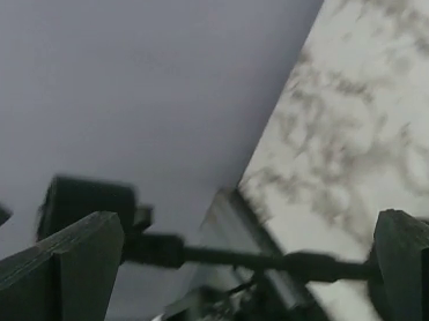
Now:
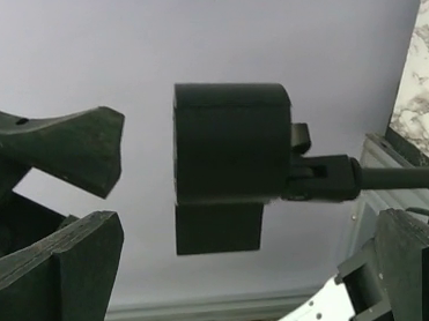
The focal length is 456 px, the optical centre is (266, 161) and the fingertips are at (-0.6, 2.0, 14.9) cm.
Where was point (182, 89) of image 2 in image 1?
[63, 181]
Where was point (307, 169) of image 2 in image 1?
[145, 242]
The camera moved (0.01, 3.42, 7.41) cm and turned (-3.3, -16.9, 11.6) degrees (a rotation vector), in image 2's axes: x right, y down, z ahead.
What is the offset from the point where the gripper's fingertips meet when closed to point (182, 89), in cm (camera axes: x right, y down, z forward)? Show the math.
Same point in image 1: (63, 181)
Lens distortion: small
With the camera's turn undone = (63, 181) rotated by (3.3, 16.9, -11.6) degrees = (214, 178)
Shift in y = 178 - 89 = 89 px
Pixels from centre = 178 - 161 = 17 px
Depth = (focal length * move down - pixels from centre * move ahead) / shift = (456 * 3.42 - 17 * 7.41) / 89 = (1559.52 - 125.97) / 89 = 1433.55 / 89 = 16.1 cm
Right of the camera = (x - centre x) * depth / focal length = (182 - 266) * 16.1 / 456 = -3.0 cm
Down from the camera = (y - centre y) * depth / focal length = (89 - 161) * 16.1 / 456 = -2.5 cm
Offset = (right, down, depth) - fingertips = (-3.0, -2.5, 16.1) - (-0.6, 2.0, 14.9) = (-2.4, -4.5, 1.2) cm
Between the fingers? no
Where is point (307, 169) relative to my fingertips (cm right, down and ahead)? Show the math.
Same point in image 1: (145, 242)
Lens distortion: small
With the camera's turn undone = (145, 242) rotated by (3.3, 16.9, -11.6) degrees = (297, 222)
Shift in y = 222 - 169 = 53 px
Pixels from centre = 222 - 161 = 61 px
Depth = (focal length * move down - pixels from centre * move ahead) / shift = (456 * 3.42 - 61 * 7.41) / 53 = (1559.52 - 452.01) / 53 = 1107.51 / 53 = 20.9 cm
Right of the camera = (x - centre x) * depth / focal length = (307 - 266) * 20.9 / 456 = 1.9 cm
Down from the camera = (y - centre y) * depth / focal length = (169 - 161) * 20.9 / 456 = 0.4 cm
Offset = (right, down, depth) - fingertips = (1.9, 0.4, 20.9) - (-0.6, 2.0, 14.9) = (2.5, -1.6, 6.0) cm
Between the fingers? no
